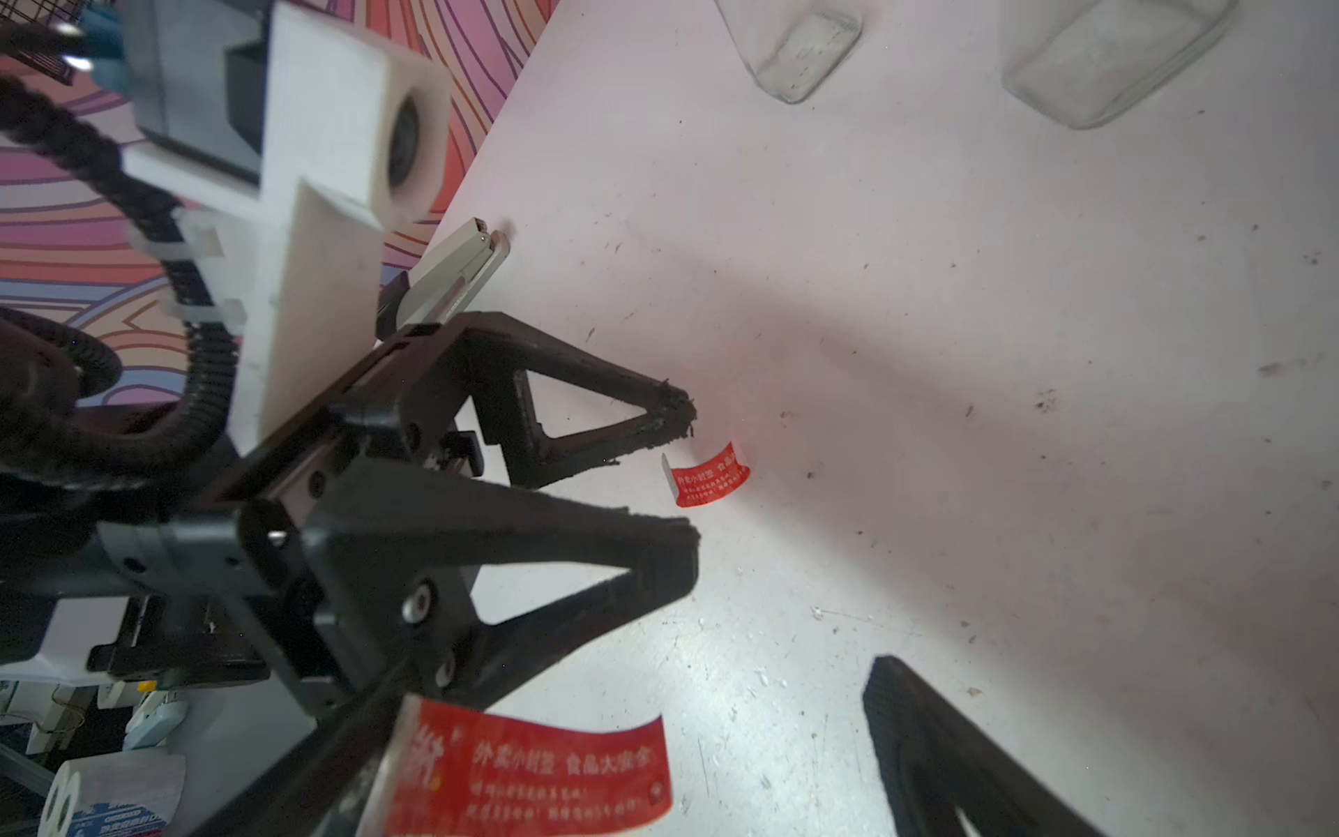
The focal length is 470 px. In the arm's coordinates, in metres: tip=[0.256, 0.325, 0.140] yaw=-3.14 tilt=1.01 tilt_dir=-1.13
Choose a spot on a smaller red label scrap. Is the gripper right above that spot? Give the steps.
Smaller red label scrap: pixel (704, 483)
Spot straight below the gripper: (824, 662)
Error right in the image ≈ -0.048 m
Error up in the image ≈ 0.076 m
Image right, in the arm's axes = (cos(yaw), sin(yaw)) = (cos(-3.14), sin(-3.14)) = (-1.000, -0.002)
Image up, in the arm's axes = (-sin(yaw), cos(yaw)) = (0.002, -1.000)
Move = error right × image right + error up × image up = -0.048 × (-1.000, -0.002) + 0.076 × (0.002, -1.000) = (0.048, -0.076) m
Goal = tip + move = (0.256, 0.325) + (0.048, -0.076) = (0.304, 0.249) m
Length of the move = √(0.048² + (-0.076)²) = 0.090 m
Lined up (within 0.02 m)? 0.090 ≥ 0.02, so no
